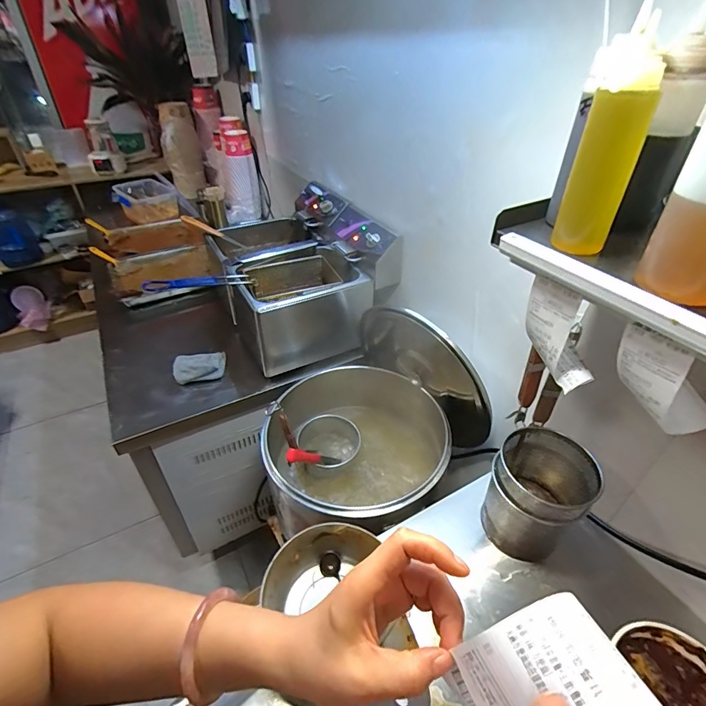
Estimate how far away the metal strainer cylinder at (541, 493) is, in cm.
71.1
